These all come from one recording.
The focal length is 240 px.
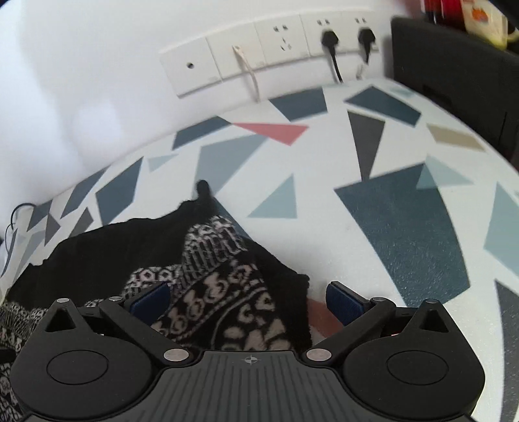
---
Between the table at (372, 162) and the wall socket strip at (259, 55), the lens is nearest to the table.
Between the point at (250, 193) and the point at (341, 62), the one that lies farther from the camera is the point at (341, 62).
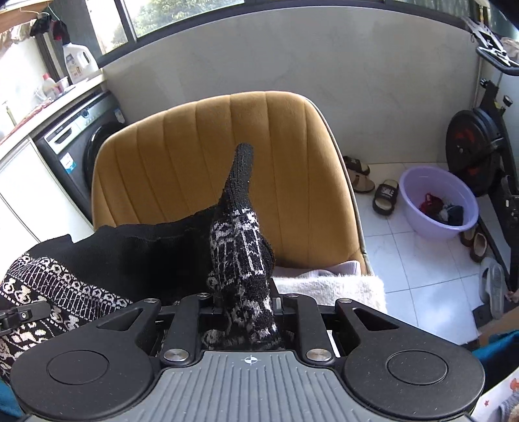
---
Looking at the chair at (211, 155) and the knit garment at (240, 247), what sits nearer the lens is the knit garment.
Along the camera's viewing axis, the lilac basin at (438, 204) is 106 cm out.
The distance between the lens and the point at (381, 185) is 123 cm.
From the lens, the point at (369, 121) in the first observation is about 29 cm away.
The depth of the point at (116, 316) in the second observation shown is 7 cm.
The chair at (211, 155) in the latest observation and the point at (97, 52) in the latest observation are 162 cm apart.
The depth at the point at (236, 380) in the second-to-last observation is 5 cm.
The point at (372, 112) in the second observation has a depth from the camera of 117 cm.
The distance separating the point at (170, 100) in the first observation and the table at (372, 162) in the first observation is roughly 37 cm.
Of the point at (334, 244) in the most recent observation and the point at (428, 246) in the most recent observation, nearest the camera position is the point at (334, 244) in the most recent observation.
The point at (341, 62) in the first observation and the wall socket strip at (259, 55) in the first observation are 17 cm apart.
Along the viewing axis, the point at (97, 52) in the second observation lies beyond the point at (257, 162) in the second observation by 78 cm.
